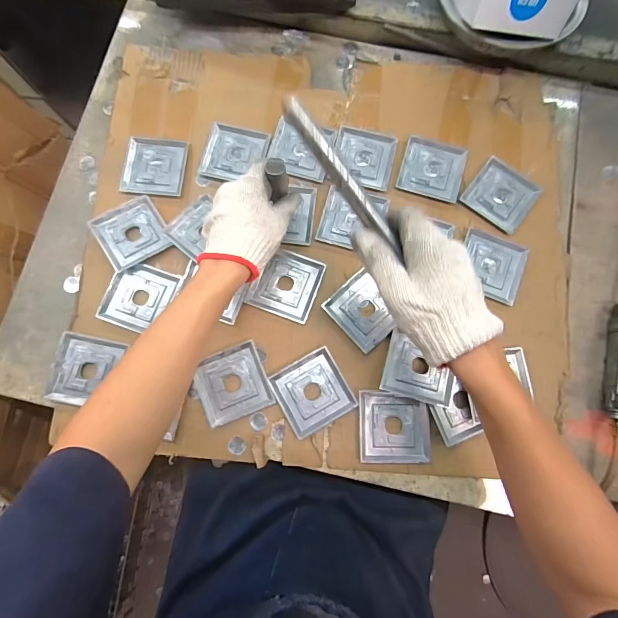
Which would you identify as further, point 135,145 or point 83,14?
point 83,14

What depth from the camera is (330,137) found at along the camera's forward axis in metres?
0.53

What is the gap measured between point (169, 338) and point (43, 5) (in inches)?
51.17

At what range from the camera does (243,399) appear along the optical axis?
1.523 ft

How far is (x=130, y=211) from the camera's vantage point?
509 mm

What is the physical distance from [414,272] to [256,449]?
29.7cm

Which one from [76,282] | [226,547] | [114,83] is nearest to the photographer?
[226,547]

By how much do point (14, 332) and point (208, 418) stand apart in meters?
0.29

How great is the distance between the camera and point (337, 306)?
19.12 inches

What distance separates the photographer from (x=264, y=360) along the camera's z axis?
471 millimetres

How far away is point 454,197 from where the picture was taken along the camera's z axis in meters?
0.52

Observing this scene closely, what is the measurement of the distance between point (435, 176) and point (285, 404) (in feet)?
1.30

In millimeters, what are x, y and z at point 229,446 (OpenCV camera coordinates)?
(-102, 176, 455)

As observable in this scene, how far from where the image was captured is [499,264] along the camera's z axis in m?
0.50

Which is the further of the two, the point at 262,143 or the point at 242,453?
the point at 262,143

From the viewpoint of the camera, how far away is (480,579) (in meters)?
1.02

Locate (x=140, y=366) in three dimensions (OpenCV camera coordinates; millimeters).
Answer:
(-149, 50, 312)

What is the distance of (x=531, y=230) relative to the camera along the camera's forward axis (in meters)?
0.51

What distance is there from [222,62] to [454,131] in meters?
0.38

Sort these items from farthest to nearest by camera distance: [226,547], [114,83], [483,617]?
[483,617], [114,83], [226,547]

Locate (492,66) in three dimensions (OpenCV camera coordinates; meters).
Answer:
(0.291, -0.384, 0.562)

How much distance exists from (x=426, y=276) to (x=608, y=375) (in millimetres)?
369

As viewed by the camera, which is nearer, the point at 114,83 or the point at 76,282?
the point at 76,282
